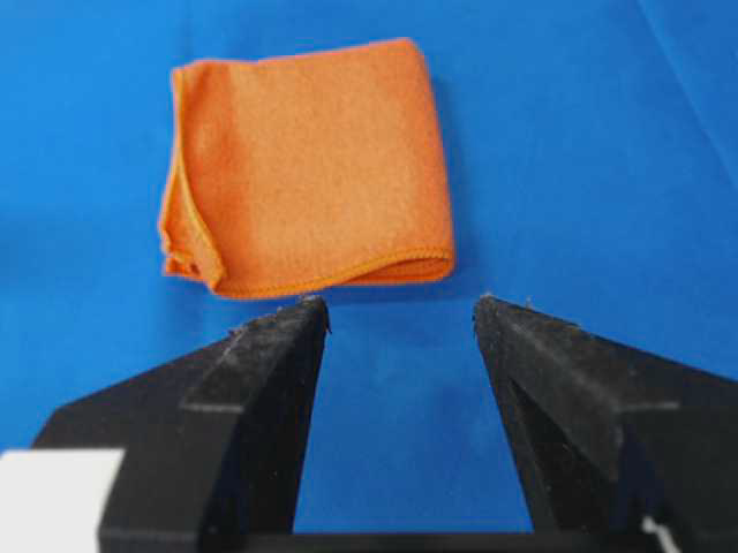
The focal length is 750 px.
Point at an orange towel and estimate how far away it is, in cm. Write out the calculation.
Pixel: (306, 184)
Edge pixels: (166, 187), (443, 157)
Span in pixels = √((443 - 166)² + (187 - 157)²) = 279 px
True span ≈ 14.4 cm
Depth = focal length · true span / span in pixels = 750 · 14.4 / 279 = 38.7 cm
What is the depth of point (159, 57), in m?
0.470
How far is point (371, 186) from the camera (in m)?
0.380
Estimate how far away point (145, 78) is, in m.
0.459
